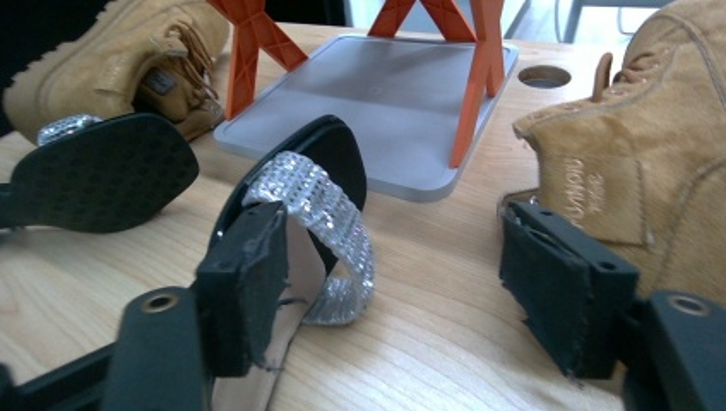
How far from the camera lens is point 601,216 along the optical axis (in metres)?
0.144

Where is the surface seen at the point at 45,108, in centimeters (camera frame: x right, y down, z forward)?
(-28.4, -8.6, 33.2)

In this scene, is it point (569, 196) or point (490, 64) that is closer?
point (569, 196)

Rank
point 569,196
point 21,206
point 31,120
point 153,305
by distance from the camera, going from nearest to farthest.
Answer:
point 153,305
point 569,196
point 21,206
point 31,120

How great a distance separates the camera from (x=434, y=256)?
9.43 inches

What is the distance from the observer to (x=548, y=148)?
16.4 cm

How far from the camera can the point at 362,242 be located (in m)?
0.186

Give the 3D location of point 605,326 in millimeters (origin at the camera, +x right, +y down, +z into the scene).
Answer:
(45, 23, 68)

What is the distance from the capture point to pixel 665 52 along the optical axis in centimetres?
20.9

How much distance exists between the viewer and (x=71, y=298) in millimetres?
255

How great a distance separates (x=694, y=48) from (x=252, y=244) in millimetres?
250

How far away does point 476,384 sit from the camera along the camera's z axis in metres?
0.182

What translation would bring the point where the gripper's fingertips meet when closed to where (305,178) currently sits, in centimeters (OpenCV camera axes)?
(-3.4, -1.8, 5.5)

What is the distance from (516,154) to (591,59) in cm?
18.7

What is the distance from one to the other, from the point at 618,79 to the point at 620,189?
0.107 meters

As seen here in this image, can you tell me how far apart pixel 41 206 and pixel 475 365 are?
0.957 feet

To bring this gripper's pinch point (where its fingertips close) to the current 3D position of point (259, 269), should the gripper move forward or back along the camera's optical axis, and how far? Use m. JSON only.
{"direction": "back", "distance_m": 0.036}

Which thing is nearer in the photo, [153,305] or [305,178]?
[153,305]

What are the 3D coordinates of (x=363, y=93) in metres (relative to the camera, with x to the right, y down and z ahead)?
(0.002, -0.115, 0.386)

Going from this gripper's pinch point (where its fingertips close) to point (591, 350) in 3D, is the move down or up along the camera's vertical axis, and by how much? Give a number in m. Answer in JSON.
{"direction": "down", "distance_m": 0.021}

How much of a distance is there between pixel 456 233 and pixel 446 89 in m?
0.179

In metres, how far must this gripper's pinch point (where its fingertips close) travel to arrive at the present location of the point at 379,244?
0.141

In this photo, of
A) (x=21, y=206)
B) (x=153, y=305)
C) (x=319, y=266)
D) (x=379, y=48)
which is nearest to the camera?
(x=153, y=305)

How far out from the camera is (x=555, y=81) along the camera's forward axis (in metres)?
0.380

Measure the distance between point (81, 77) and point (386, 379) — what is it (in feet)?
1.171

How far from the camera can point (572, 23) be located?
1.486 metres

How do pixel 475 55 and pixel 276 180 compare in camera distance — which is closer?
pixel 276 180
